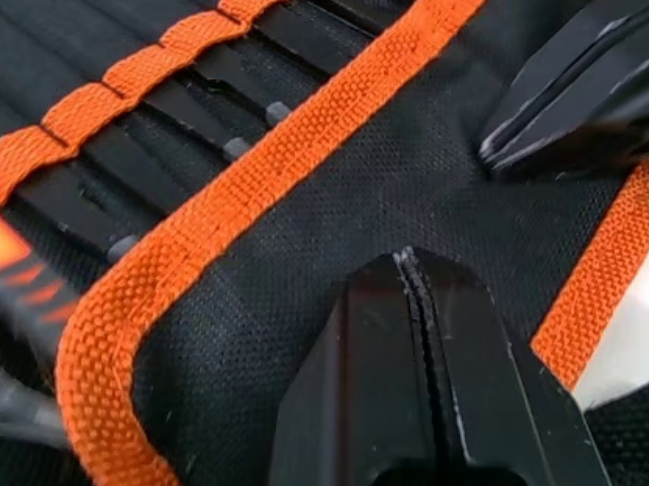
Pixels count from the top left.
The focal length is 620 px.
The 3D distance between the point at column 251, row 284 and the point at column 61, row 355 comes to 2.7 centimetres.
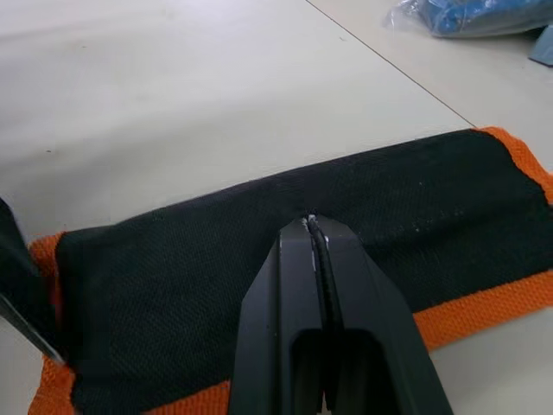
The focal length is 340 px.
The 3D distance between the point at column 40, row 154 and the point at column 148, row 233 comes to 7.6 centimetres.
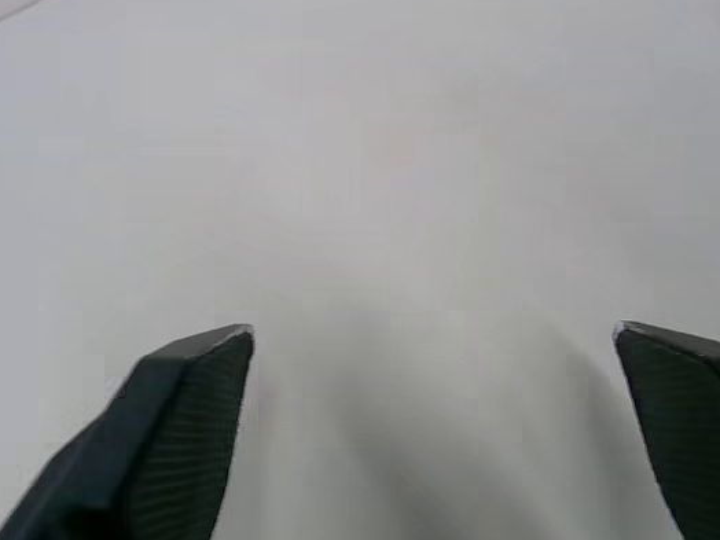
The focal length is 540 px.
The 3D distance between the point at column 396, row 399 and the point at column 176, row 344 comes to 5.2 centimetres.
